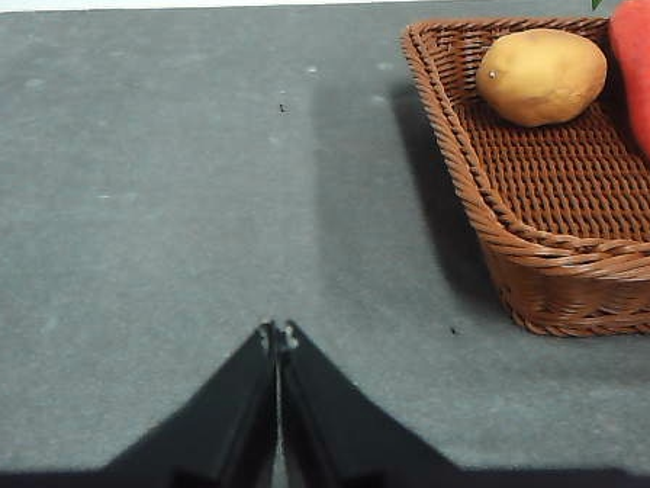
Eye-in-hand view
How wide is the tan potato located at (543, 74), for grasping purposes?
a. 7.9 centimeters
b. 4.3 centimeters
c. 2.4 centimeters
a. 7.9 centimeters
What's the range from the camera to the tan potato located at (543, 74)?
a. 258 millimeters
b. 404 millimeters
b. 404 millimeters
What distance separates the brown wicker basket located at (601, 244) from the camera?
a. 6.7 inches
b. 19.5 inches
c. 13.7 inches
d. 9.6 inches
d. 9.6 inches
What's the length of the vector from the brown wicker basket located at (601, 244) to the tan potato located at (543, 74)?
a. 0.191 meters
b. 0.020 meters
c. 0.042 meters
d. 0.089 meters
a. 0.191 meters
